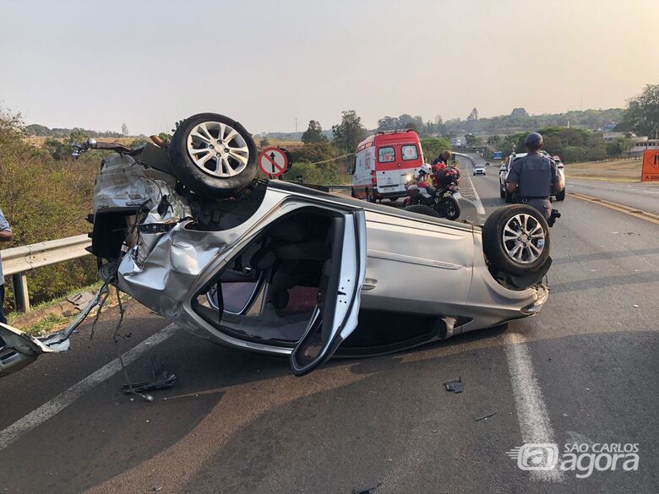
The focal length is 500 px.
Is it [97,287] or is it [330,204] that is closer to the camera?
[330,204]

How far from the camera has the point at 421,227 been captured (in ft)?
13.2

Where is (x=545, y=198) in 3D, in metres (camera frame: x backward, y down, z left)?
(-6.17, -0.60, -2.67)

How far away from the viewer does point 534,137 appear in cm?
610

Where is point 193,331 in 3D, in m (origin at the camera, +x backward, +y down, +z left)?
(-3.50, 0.59, 0.96)

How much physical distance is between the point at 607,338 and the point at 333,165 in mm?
44729

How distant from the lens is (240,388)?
3.79 metres

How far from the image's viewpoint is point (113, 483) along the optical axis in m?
2.71

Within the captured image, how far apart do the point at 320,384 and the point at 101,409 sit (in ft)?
5.15

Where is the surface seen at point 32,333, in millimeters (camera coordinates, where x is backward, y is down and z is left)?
(-5102, 891, 3042)

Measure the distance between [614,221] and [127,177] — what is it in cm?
1147

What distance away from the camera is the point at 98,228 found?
393 cm

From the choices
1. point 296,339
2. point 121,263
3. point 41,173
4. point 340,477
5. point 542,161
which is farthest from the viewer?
point 41,173

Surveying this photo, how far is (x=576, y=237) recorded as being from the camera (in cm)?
953

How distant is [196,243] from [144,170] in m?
0.68

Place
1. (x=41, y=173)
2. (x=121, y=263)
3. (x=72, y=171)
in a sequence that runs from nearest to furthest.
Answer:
(x=121, y=263)
(x=41, y=173)
(x=72, y=171)

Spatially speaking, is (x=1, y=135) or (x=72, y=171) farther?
(x=72, y=171)

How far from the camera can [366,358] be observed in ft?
13.6

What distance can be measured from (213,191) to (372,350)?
6.05ft

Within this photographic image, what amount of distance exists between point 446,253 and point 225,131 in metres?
1.98

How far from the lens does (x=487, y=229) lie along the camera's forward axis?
4.52 m

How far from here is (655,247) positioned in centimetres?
820
